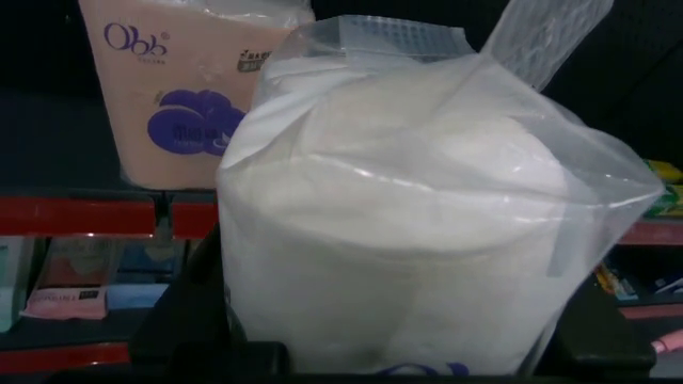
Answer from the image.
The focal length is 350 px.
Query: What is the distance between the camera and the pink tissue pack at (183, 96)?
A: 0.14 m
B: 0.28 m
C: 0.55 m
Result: B
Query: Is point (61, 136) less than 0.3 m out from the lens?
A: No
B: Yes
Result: A
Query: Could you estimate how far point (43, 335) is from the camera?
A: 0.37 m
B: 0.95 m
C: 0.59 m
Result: C
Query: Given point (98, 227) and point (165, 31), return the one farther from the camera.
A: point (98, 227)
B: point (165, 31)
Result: A
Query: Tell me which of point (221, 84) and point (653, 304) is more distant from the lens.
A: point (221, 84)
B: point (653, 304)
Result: B
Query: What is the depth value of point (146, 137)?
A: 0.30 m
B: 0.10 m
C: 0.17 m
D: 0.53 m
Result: A
